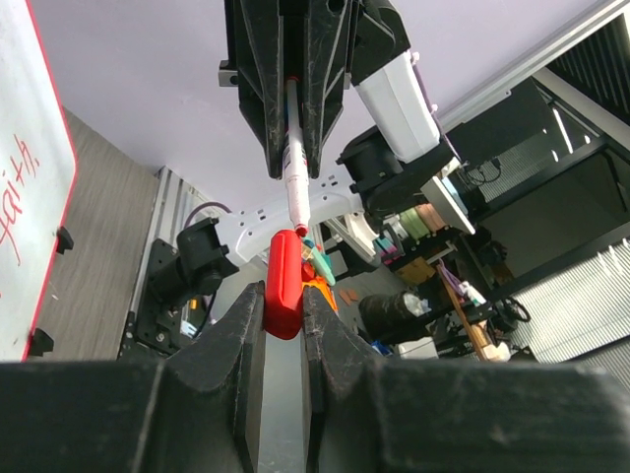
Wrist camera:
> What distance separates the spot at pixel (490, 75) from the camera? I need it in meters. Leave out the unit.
0.850
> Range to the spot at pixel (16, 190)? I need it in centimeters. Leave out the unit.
38.6
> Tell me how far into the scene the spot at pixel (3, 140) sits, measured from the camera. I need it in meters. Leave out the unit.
0.363
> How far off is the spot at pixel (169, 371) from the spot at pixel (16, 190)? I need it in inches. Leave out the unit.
17.5
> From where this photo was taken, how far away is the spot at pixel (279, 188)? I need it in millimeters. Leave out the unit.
924
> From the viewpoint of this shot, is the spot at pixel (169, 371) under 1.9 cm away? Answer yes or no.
no
